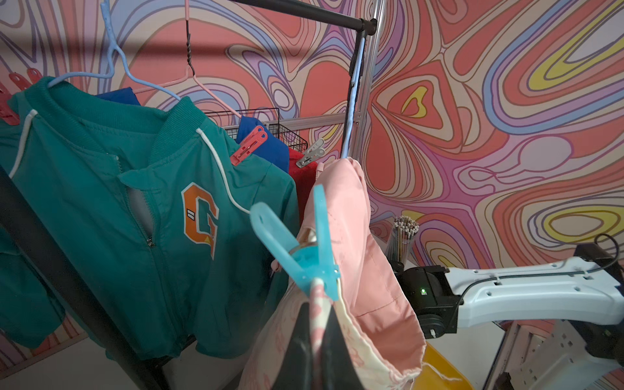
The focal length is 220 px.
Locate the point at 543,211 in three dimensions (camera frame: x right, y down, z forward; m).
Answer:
(0.602, 0.047, 0.569)

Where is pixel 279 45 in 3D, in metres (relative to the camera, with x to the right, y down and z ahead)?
(-0.099, -0.400, 0.638)

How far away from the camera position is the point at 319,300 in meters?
0.085

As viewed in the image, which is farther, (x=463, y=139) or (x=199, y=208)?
(x=463, y=139)

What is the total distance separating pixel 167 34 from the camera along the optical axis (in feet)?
1.561

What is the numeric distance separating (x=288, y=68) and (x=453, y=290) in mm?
678

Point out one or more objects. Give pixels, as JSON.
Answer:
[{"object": "teal-blue clothespin", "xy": [311, 263]}, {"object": "grey clothespin", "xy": [310, 156]}]

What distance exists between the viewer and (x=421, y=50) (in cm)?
69.8

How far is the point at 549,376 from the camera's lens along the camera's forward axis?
1.178 ft

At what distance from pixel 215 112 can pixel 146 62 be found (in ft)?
0.560

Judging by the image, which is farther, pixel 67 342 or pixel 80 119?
pixel 67 342

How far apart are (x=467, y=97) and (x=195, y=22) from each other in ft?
2.414

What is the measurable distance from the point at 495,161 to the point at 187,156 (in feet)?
2.495

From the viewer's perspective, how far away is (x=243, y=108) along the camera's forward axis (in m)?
0.649

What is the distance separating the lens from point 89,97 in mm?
225

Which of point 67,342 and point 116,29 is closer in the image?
point 116,29

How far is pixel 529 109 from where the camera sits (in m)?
0.540

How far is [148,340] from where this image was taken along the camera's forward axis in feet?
1.188
